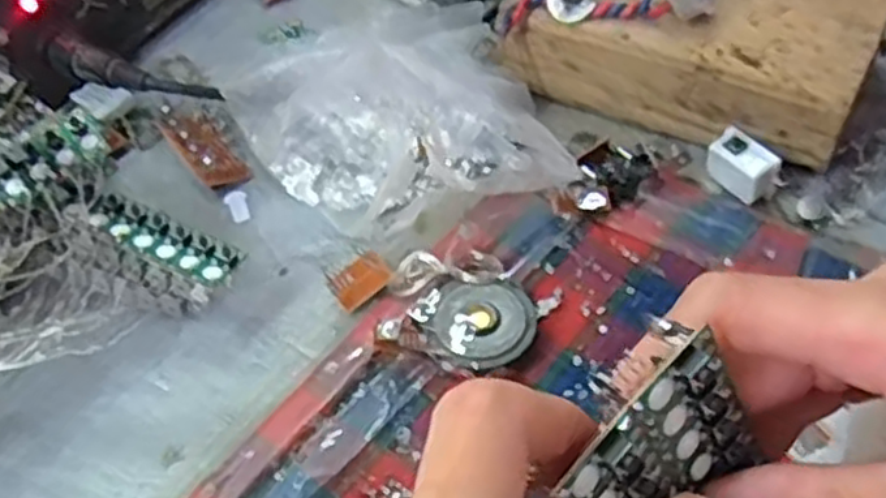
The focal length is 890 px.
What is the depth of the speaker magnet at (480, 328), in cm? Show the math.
Edge pixels: (422, 328), (538, 327)
Real size ≈ 4.1 cm
Apparent size = √((538 − 422)² + (328 − 327)²) = 116 px
Depth = focal length × real size / apparent size = 890 × 4.1 / 116 = 31.5 cm
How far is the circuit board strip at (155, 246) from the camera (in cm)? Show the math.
Edge pixels: (88, 207), (231, 277)
Real size ≈ 5.6 cm
Apparent size = √((231 − 88)² + (277 − 207)²) = 159 px
Depth = focal length × real size / apparent size = 890 × 5.6 / 159 = 31.3 cm
